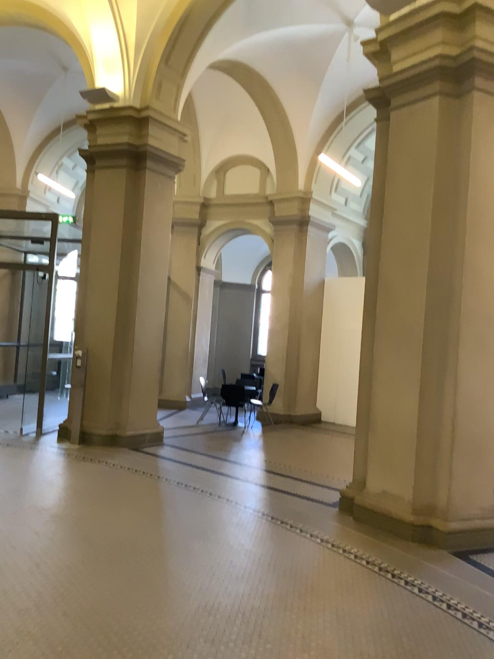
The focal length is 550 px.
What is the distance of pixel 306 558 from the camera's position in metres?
4.11

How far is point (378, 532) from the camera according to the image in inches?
188

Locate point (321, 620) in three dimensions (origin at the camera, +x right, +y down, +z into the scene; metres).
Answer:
(0.44, 1.75, 3.21)

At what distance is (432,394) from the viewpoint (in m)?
4.82

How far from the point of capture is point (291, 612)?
3.27m

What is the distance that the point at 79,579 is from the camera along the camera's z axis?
3.48m

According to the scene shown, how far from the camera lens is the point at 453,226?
482 centimetres

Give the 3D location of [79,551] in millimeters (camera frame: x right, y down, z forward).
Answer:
(-1188, 1633, 3916)

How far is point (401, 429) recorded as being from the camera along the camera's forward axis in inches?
195

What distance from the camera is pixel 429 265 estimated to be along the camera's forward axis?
4922 millimetres

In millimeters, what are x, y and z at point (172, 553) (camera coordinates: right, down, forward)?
(-537, 1685, 3996)

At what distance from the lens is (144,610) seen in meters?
3.15

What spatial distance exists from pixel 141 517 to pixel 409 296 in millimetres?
3063

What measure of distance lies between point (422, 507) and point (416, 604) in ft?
4.67
